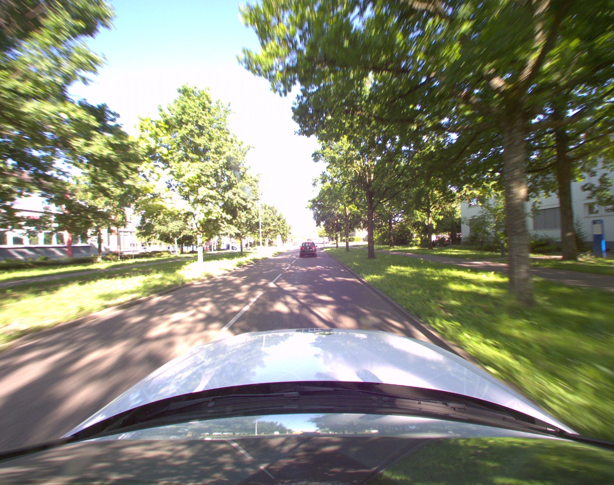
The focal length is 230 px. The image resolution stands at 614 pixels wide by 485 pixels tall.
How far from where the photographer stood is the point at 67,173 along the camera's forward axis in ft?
26.4

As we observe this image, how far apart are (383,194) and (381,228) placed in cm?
3050

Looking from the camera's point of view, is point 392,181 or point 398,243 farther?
point 398,243

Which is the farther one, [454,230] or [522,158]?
[454,230]

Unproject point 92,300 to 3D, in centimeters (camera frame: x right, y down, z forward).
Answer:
(-589, 157, 619)

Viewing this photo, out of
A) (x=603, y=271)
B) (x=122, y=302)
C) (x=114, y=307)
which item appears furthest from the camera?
(x=603, y=271)

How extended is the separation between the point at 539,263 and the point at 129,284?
1696 cm

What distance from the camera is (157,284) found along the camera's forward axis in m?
8.69

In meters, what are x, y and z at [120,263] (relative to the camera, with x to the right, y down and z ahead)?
(-16.69, 1.90, 20.08)

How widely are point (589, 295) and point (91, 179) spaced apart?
14.7m

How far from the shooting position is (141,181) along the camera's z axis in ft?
25.0

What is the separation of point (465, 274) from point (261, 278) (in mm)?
8064

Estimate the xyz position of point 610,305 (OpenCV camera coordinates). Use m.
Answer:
(5.68, 1.21, 4.36)

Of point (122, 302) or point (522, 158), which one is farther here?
point (122, 302)

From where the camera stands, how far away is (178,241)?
35300 millimetres

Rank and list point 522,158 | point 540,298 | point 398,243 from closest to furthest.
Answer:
point 522,158 → point 540,298 → point 398,243

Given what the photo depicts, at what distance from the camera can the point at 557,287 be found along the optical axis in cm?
582

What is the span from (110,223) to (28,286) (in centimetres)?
428

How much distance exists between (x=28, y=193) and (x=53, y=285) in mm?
4016

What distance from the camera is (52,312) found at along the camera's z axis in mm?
5246

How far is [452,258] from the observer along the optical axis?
14.8m

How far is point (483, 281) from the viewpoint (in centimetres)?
703

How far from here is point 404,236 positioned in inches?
1715
